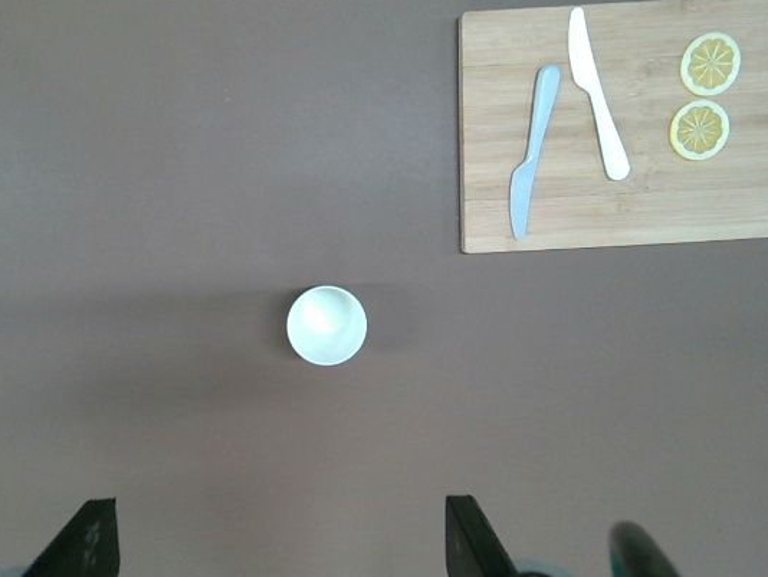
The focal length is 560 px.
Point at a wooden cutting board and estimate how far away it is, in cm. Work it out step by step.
Location: (616, 202)
Edge pixels: (610, 4), (623, 245)
Size in the image = sqrt((623 - 610)^2 + (245 - 4)^2) = 241 px
Physical size: about 24.4 cm
Distance = focal length * physical size / size in the image = 560 * 24.4 / 241 = 56.7 cm
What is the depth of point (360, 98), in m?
0.58
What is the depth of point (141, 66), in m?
0.57
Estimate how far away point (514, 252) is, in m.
0.60
